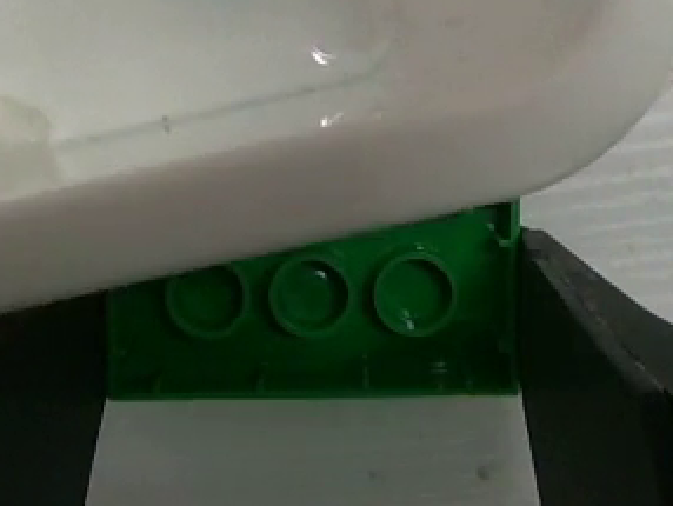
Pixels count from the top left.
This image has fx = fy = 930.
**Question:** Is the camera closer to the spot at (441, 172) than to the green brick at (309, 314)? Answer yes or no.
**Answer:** Yes.

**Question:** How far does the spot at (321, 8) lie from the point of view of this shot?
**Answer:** Around 145 mm.

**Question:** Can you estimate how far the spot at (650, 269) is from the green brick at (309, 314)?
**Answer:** Around 59 mm.

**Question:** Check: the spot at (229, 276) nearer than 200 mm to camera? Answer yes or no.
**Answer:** Yes.

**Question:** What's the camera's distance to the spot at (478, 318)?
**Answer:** Around 138 mm.

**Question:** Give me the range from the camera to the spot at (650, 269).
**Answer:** Around 155 mm.

